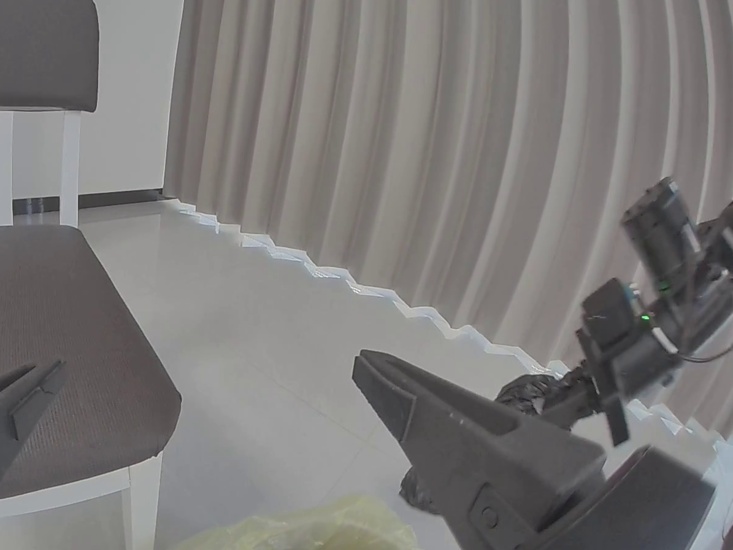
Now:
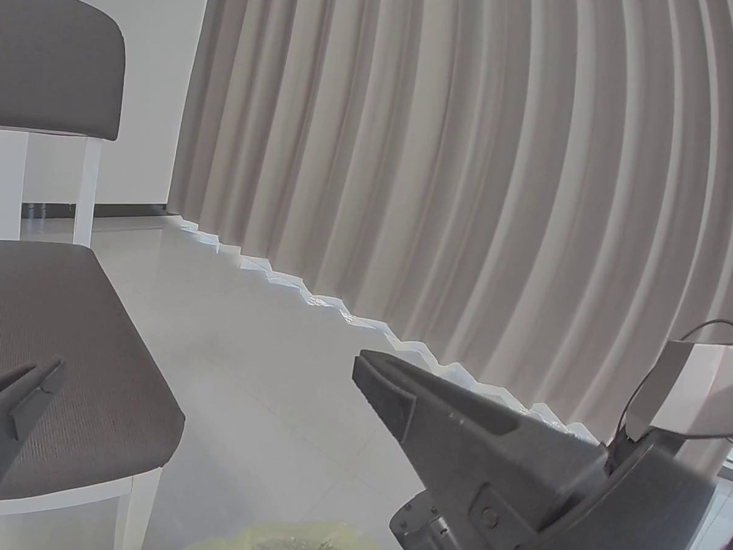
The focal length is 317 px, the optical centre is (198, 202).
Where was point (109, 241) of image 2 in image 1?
[107, 229]
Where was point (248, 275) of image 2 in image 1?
[250, 253]
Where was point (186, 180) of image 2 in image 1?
[180, 161]
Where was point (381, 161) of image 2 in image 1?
[377, 125]
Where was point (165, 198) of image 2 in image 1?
[161, 182]
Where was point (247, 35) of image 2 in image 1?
[230, 9]
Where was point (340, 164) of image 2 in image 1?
[335, 131]
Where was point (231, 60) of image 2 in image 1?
[216, 36]
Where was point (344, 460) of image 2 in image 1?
[363, 432]
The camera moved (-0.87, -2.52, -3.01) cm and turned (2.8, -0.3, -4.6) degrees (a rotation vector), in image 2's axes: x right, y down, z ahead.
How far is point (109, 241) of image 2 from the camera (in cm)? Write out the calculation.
In image 1: (107, 229)
Lens distortion: small
With the camera's turn undone = (107, 229) rotated by (-2.8, 0.3, 4.6) degrees = (106, 237)
Shift in y = 237 − 241 = -4 px, too small to triangulate
Estimated depth ≈ 164.4 cm
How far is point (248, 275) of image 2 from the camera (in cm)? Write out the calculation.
In image 1: (250, 253)
Lens distortion: small
With the camera's turn undone = (250, 253) rotated by (-2.8, 0.3, 4.6) degrees = (247, 273)
Shift in y = 273 − 275 = -2 px, too small to triangulate
Estimated depth ≈ 157.4 cm
